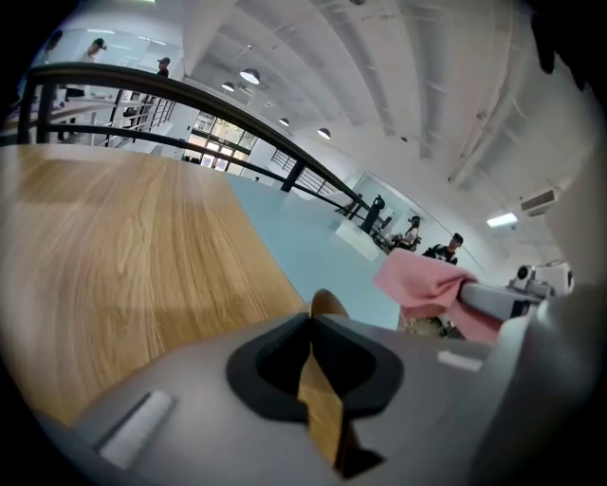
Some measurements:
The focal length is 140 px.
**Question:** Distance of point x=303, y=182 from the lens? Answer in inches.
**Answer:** It's about 255.0 in away.

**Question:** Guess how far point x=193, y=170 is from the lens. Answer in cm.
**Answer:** That's 38.7 cm.

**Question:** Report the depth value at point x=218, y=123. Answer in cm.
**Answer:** Looks like 501.3 cm.

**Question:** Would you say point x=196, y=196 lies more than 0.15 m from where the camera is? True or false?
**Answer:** true

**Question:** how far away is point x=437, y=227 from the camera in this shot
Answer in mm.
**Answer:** Its depth is about 3609 mm.

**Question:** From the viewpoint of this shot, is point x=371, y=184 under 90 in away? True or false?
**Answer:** false

